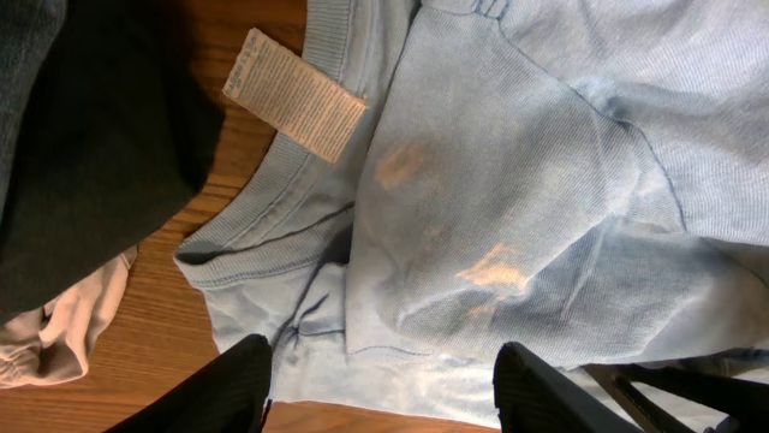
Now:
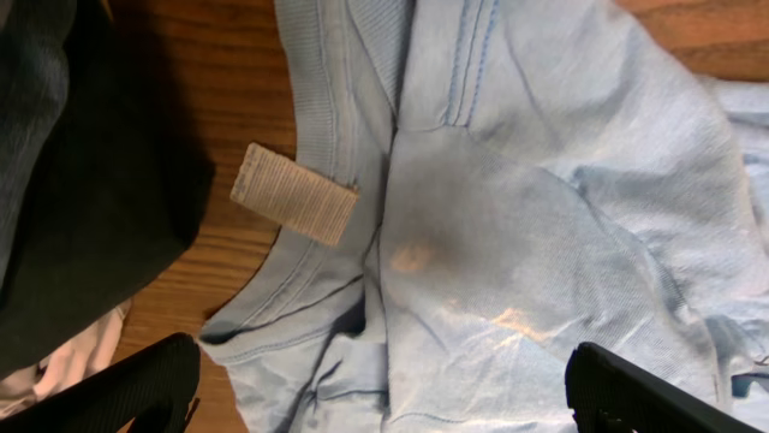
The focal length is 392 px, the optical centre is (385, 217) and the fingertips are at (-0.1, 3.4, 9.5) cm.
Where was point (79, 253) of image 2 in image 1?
[83, 190]
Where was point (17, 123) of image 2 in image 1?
[11, 36]
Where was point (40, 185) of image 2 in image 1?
[39, 112]
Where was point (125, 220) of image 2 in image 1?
[131, 159]
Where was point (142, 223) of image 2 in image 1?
[149, 163]
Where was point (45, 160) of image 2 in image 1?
[43, 84]
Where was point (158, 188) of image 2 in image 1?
[165, 126]
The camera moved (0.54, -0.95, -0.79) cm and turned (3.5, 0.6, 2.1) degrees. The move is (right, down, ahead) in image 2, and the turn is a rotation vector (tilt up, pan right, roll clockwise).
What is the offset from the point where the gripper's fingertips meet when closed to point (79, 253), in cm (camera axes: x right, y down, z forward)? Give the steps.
In image 1: (83, 190)
Lens distortion: small
Corrected for the turn = (83, 190) rotated by (-3.5, -0.6, -2.1) degrees = (77, 225)
Parallax in y = 225 - 253 = -28 px
Pixels from centre = 225 - 217 = 8 px
Depth = (focal length * move down - pixels from centre * move ahead) / parallax = (392 * (-0.95) - 8 * (-0.79)) / (-28) = (-372.4 - (-6.32)) / (-28) = -366.08 / (-28) = 13.1 cm
Right of the camera ≈ -10.4 cm
Down from the camera ≈ 1.2 cm
From the fingertips = (right, down, depth) - fingertips = (-10.4, 1.2, 13.1) - (-0.1, 3.4, 9.5) = (-10.3, -2.2, 3.6) cm
Is that point where the fingertips would close? no
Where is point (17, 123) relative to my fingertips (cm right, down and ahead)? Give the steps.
In image 1: (11, 36)
Lens distortion: small
Corrected for the turn = (11, 36) rotated by (-3.5, -0.6, -2.1) degrees = (7, 76)
Parallax in y = 76 - 123 = -47 px
Pixels from centre = 76 - 217 = -141 px
Depth = (focal length * move down - pixels from centre * move ahead) / parallax = (392 * (-0.95) - (-141) * (-0.79)) / (-47) = (-372.4 - 111.39) / (-47) = -483.79 / (-47) = 10.3 cm
Right of the camera = (x - centre x) * depth / focal length = (17 - 385) * 10.3 / 392 = -9.7 cm
Down from the camera = (y - centre y) * depth / focal length = (123 - 217) * 10.3 / 392 = -2.5 cm
From the fingertips = (right, down, depth) - fingertips = (-9.7, -2.5, 10.3) - (-0.1, 3.4, 9.5) = (-9.6, -5.9, 0.8) cm
Is that point where the fingertips would close? no
